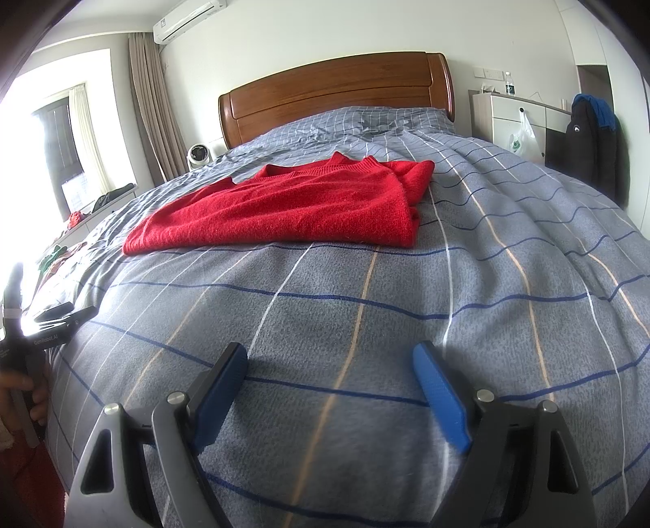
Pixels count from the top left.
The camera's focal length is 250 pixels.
Estimate how far from the lens point <279, 243> is.
(1) 19.2cm
(2) 33.0cm
1
How far from the camera would you say point <211, 434> is?
(1) 11.1cm
(2) 6.3cm
2
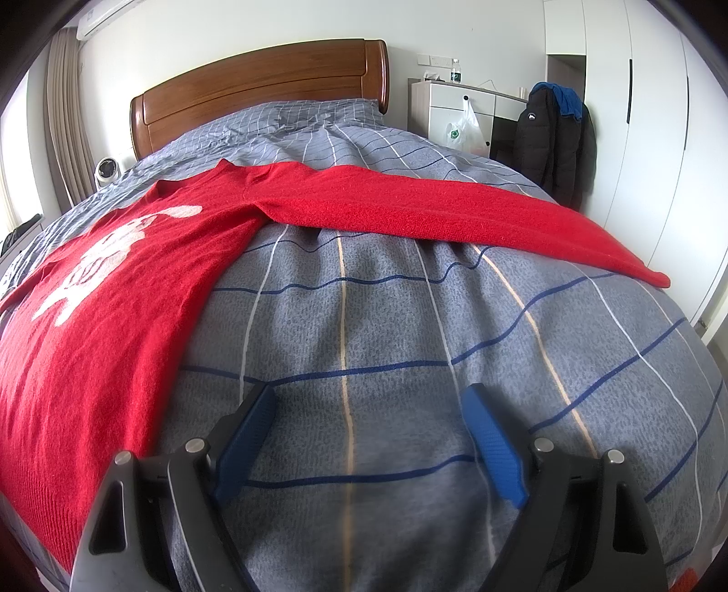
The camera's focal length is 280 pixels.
Estimate how far from the lens point <280, 330> is.
(1) 12.0cm
(2) 32.6cm
(3) 53.8cm
(4) 19.8cm
1
How far from the camera would you say point <339, 218> is?
(1) 57.4cm
(2) 19.1cm
(3) 33.1cm
2
